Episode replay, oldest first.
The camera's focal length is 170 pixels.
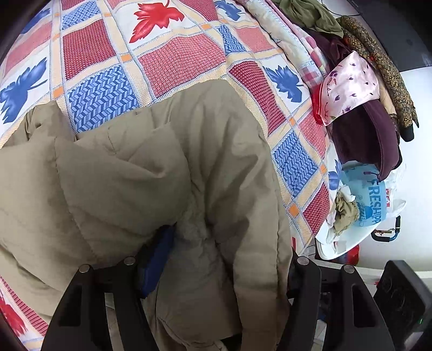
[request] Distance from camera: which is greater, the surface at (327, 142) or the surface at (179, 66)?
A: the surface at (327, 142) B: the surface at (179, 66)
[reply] A
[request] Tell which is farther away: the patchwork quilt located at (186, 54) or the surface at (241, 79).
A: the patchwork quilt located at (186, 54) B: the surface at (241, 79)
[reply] B
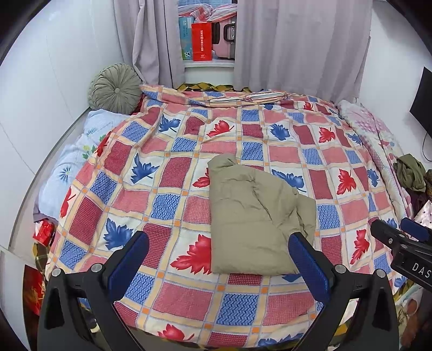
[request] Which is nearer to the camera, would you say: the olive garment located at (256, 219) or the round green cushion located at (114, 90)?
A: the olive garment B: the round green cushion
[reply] A
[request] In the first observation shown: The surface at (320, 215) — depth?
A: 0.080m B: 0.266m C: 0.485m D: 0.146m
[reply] B
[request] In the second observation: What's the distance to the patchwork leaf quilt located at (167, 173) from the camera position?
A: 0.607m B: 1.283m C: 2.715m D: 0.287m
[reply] A
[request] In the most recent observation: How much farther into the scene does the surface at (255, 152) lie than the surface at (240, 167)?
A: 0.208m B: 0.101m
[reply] A
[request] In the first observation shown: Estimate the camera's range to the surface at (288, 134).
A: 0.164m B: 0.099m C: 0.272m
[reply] C
